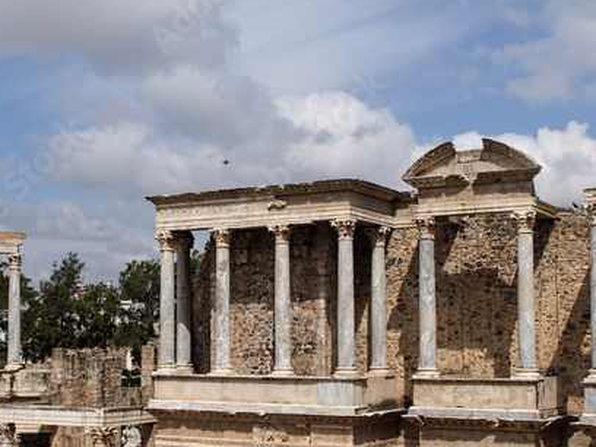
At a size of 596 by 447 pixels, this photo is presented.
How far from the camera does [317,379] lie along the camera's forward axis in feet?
68.0

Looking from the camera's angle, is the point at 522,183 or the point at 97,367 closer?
the point at 522,183

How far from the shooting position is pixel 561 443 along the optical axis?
2083cm

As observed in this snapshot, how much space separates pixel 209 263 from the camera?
971 inches

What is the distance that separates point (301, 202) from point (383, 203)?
6.15ft

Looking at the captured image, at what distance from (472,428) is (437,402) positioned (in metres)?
0.82

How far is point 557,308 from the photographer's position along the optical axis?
862 inches

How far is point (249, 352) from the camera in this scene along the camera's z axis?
23904 mm

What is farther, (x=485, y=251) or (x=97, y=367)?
(x=97, y=367)

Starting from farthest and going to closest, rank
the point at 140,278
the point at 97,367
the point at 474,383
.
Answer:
the point at 140,278
the point at 97,367
the point at 474,383

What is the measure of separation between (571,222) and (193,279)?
30.4 ft

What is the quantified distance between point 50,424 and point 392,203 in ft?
32.4

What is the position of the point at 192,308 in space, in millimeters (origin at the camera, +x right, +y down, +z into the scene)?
(-2471, 2001, 24139)

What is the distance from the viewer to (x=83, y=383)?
27.8m

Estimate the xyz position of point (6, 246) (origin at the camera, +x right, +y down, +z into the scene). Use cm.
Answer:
(-805, 64, 2798)

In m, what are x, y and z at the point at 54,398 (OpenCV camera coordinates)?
(-6.66, 4.82, 27.90)

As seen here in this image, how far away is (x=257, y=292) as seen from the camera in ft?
78.5

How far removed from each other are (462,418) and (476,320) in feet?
9.92

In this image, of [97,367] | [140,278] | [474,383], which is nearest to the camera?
[474,383]

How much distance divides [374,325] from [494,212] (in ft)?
12.6

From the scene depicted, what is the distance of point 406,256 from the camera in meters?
23.2

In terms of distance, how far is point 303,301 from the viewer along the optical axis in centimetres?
2345
